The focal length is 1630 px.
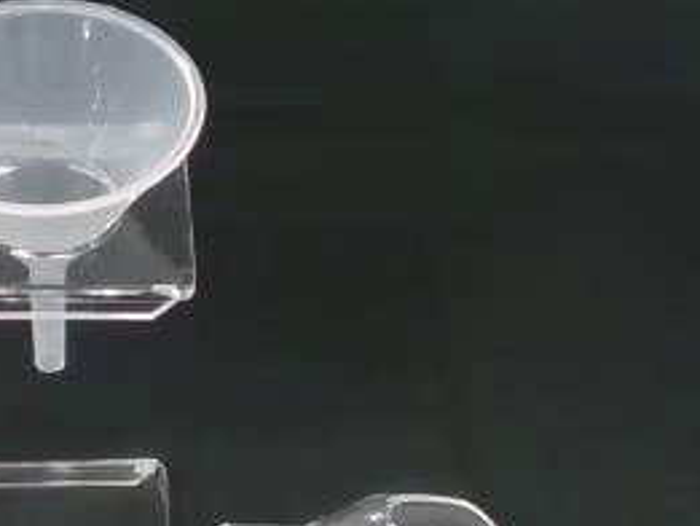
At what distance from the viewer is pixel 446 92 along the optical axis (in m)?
0.819

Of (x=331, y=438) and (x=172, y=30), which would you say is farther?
(x=172, y=30)

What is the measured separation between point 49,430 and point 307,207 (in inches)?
6.85

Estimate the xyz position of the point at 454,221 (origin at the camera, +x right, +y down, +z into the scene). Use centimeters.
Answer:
(4.7, -1.9, 75.0)

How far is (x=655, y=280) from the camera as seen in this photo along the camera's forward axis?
735mm

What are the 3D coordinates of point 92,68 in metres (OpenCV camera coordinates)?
(-0.074, -0.056, 0.464)

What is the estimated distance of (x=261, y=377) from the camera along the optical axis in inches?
26.31

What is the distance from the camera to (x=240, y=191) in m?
0.751

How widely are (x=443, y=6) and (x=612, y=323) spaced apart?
0.186 metres

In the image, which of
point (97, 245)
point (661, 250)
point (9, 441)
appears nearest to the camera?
point (97, 245)

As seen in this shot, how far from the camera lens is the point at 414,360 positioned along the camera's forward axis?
2.247 ft

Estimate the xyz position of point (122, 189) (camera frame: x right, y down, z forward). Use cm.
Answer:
(-5.9, -1.9, 42.6)

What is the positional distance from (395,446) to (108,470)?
11.2 centimetres

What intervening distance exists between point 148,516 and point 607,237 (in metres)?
0.259

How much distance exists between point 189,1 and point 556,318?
23.3 cm

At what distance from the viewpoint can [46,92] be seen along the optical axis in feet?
1.522

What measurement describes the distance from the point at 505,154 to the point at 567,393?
0.493 ft

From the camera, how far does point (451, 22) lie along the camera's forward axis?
808 mm

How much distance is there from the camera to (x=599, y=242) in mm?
749

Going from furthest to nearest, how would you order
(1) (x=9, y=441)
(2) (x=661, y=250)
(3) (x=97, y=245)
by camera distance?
1. (2) (x=661, y=250)
2. (1) (x=9, y=441)
3. (3) (x=97, y=245)

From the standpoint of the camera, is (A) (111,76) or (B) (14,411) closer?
(A) (111,76)

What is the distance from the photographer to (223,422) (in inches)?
25.53
